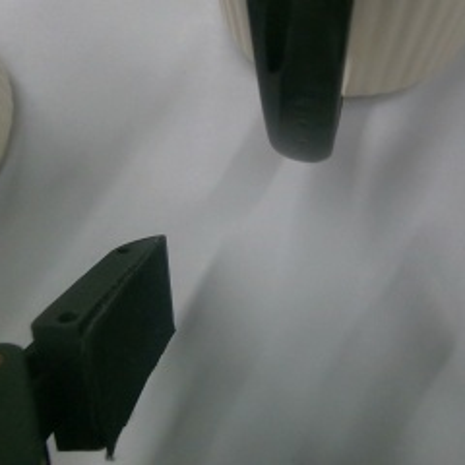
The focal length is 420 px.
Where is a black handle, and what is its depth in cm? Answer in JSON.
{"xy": [299, 28], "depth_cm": 5.5}
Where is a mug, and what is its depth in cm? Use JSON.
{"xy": [334, 49], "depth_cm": 5.8}
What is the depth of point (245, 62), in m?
0.141
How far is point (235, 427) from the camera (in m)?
0.107
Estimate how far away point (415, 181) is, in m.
0.128
